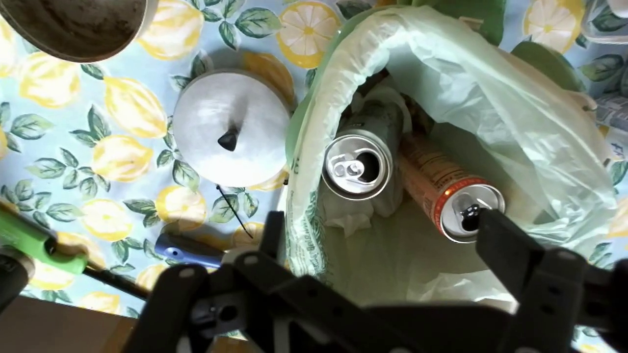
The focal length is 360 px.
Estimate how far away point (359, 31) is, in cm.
24.1
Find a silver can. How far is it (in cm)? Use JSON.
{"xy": [360, 151], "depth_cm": 26.7}
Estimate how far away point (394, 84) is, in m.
0.40
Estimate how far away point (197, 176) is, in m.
0.50
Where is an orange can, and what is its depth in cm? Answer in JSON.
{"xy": [450, 191], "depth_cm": 28.2}
